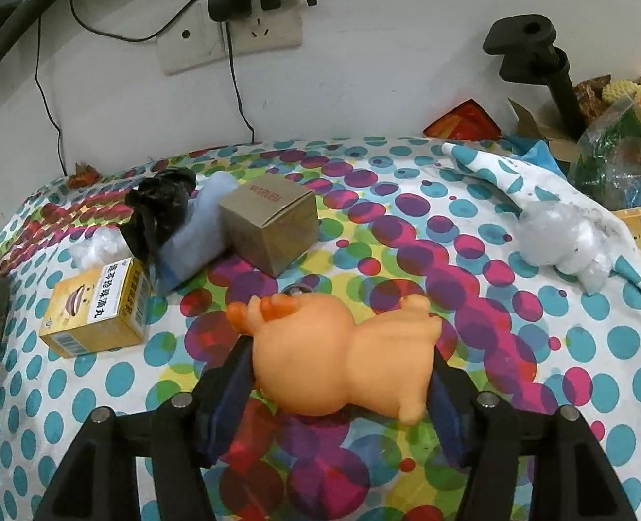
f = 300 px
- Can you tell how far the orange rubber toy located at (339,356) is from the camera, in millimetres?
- Estimated at 96 mm.
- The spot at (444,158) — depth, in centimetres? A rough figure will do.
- It's 27 cm away.
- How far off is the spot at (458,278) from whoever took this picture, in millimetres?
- Somewhere near 168 mm.
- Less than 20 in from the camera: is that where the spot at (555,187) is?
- Yes.
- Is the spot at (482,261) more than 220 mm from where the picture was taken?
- No.
